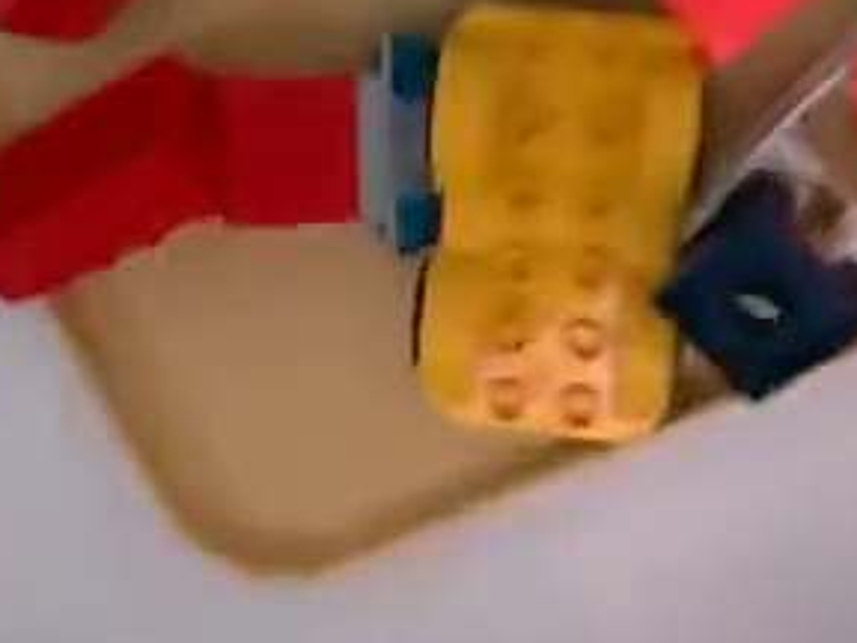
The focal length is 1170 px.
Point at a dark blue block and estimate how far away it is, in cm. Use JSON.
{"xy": [769, 293], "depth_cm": 23.5}
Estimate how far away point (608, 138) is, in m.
0.248
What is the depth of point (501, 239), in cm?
25.6
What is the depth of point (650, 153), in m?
0.248
